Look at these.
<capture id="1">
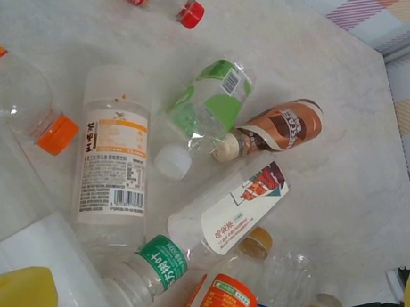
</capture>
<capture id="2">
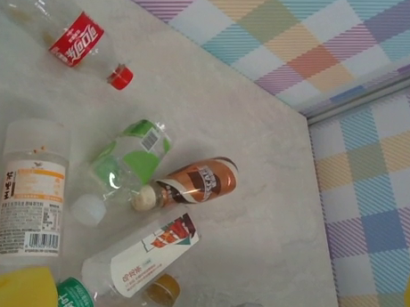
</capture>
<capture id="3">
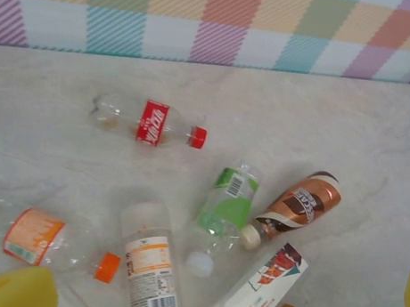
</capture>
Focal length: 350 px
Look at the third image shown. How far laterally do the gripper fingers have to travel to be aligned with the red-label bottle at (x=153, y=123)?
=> 10 cm left, approximately.
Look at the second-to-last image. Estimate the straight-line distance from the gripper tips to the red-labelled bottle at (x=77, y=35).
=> It measures 38 cm.
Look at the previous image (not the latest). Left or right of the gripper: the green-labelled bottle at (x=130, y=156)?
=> Pretty sure it's left.
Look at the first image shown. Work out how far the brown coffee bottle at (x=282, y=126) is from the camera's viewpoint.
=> Approximately 42 cm.
